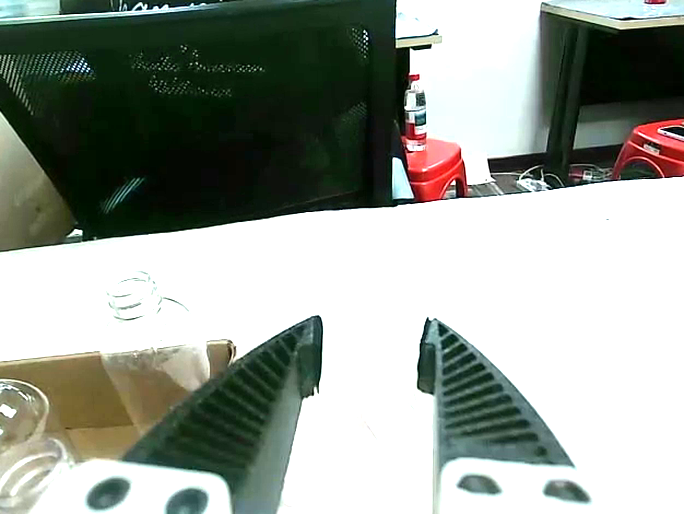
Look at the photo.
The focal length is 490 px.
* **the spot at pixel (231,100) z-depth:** 53.0 cm.
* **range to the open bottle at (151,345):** 20.3 cm.
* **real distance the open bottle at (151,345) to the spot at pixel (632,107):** 177.1 cm.
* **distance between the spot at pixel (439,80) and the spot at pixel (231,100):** 121.3 cm.
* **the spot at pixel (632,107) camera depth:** 157.7 cm.
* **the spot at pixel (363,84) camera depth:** 52.6 cm.
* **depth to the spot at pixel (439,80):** 159.1 cm.
